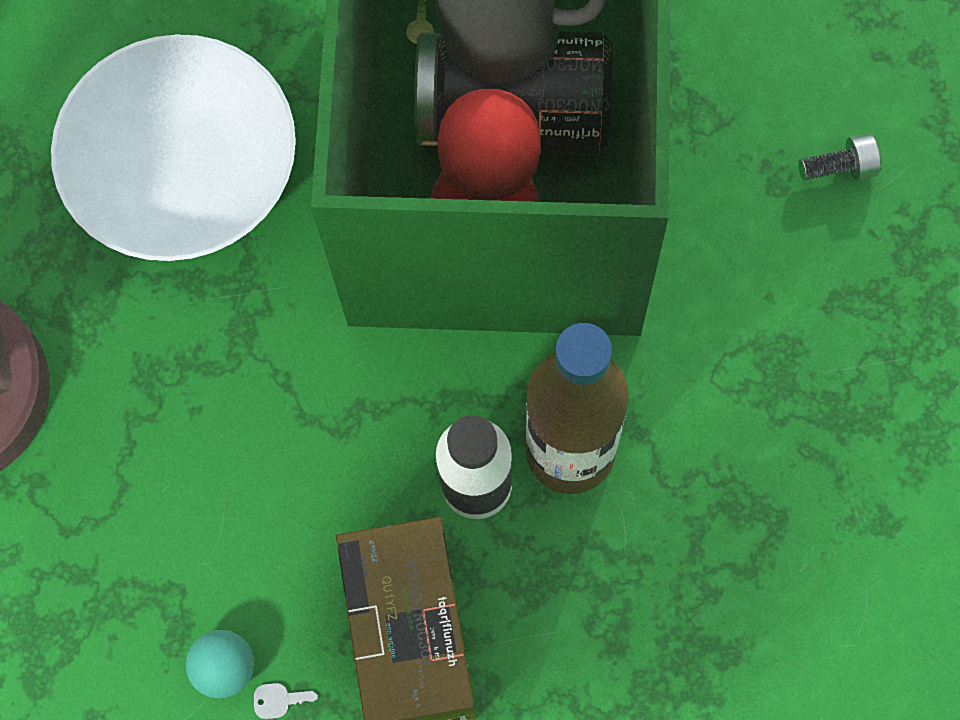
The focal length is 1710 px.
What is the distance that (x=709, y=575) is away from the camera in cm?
111.5

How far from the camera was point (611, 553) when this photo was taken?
112.0cm

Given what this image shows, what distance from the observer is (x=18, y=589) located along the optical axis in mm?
1121

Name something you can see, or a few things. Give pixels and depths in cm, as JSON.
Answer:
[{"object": "bolt", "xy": [850, 159], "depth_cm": 117.3}, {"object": "ball", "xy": [219, 664], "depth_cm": 106.2}]

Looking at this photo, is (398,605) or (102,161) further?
(102,161)

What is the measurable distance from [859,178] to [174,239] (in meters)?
0.474

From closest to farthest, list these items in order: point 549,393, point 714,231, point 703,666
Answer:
point 549,393, point 703,666, point 714,231

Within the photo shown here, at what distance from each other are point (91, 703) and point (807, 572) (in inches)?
18.55

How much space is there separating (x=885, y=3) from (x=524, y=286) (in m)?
0.372

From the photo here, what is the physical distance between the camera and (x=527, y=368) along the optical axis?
3.797 feet

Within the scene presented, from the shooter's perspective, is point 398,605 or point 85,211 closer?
point 398,605

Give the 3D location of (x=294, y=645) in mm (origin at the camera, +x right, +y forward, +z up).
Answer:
(-120, 1107, -185)

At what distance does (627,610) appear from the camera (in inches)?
43.67

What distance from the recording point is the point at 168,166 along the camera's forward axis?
1.200 metres

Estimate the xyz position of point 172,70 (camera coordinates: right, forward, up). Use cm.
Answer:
(-21.7, 120.3, 20.4)

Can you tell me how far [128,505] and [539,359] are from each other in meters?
0.292

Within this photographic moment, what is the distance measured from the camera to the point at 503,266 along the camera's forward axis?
3.409ft

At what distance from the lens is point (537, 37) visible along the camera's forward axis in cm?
108.9
